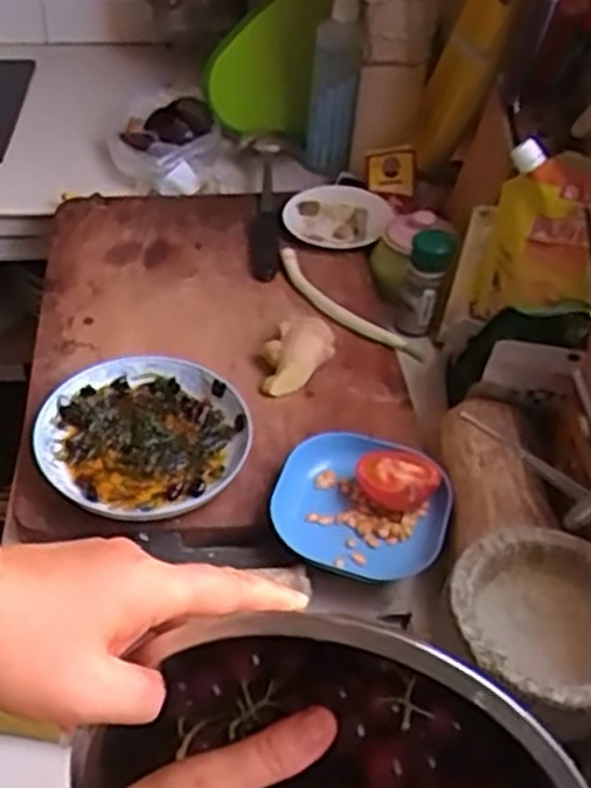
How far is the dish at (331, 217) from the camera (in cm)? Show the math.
Endpoints: (282, 207), (391, 220)
True size ~ 12.2 cm
Size in the image = sqrt((391 - 282)**2 + (220 - 207)**2) = 110 px
Focal length ~ 840 px
Depth = focal length * true size / size in the image = 840 * 12.2 / 110 = 93.2 cm
